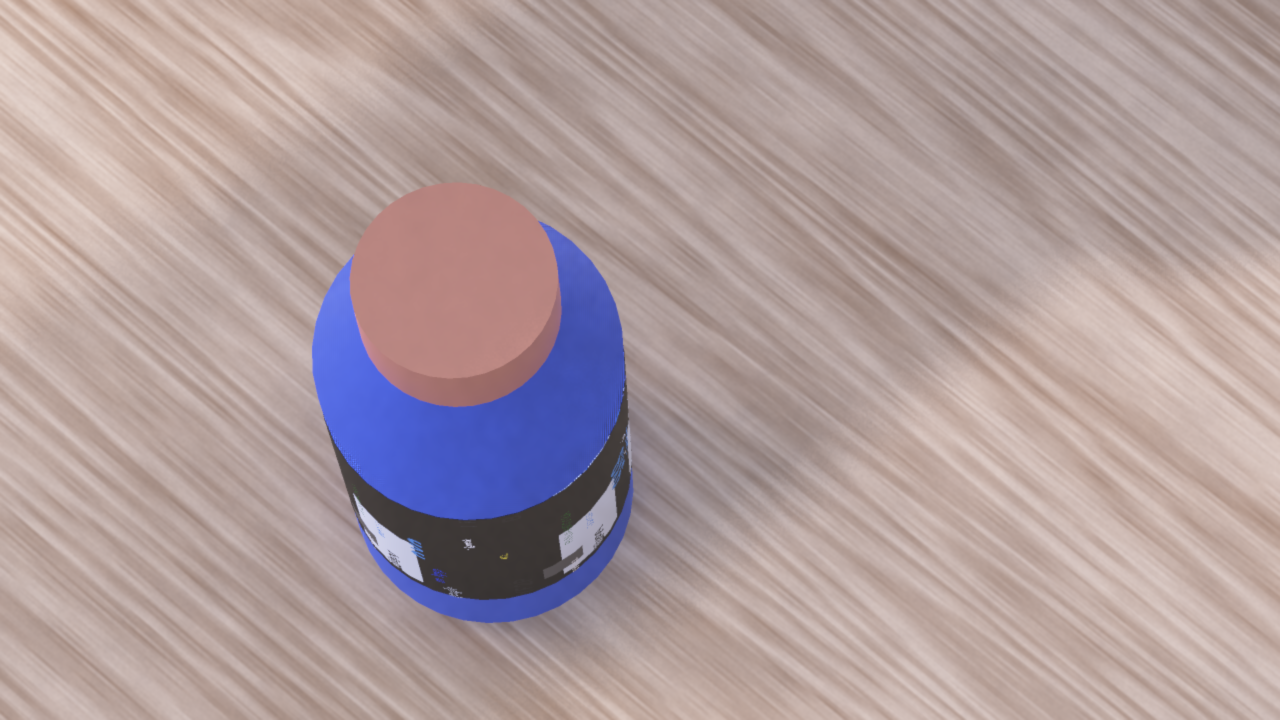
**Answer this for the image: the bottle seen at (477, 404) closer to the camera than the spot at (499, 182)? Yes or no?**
yes

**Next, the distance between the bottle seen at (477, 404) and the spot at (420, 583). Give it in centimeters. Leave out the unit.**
7.6

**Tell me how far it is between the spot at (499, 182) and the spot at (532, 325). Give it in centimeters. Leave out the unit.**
12.1

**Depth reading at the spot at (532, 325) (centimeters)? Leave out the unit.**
53.5

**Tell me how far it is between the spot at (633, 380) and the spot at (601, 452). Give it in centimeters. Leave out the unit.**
6.8

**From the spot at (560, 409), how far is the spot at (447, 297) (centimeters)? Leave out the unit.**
2.9

